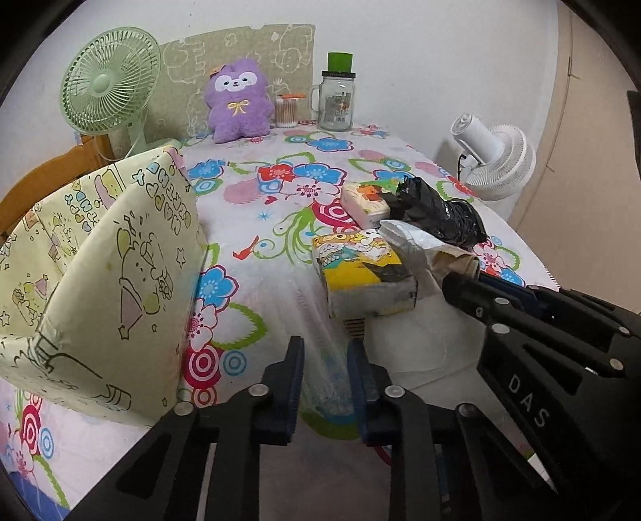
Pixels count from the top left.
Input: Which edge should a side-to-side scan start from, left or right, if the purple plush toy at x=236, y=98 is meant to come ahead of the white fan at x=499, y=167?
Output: left
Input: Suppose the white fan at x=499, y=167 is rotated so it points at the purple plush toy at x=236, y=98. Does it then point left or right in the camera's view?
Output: left
